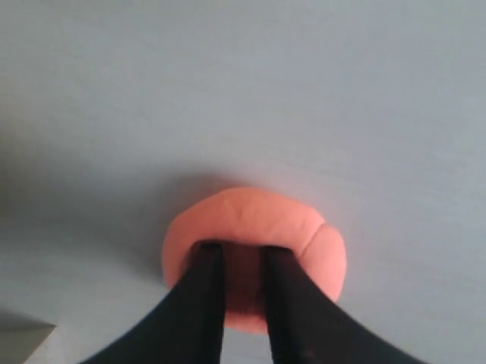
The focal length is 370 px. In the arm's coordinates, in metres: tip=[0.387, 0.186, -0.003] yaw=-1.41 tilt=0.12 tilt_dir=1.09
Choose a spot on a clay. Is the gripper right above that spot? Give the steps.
Clay: pixel (251, 213)
Going straight down, the gripper lands at: (246, 271)
Error right in the picture ≈ 0.001 m
Error up in the picture ≈ 0.021 m
Picture right, in the arm's axes = (cos(yaw), sin(yaw)) = (cos(-1.41), sin(-1.41)) = (0.160, -0.987)
Picture up, in the arm's axes = (-sin(yaw), cos(yaw)) = (0.987, 0.160)
Move = error right × picture right + error up × picture up = 0.001 × (0.160, -0.987) + 0.021 × (0.987, 0.160) = (0.021, 0.002) m
New position = tip + move = (0.387, 0.186) + (0.021, 0.002) = (0.408, 0.188) m
Distance to move = √(0.021² + 0.002²) = 0.021 m
Lined up (within 0.02 m)? 0.021 ≥ 0.02, so no
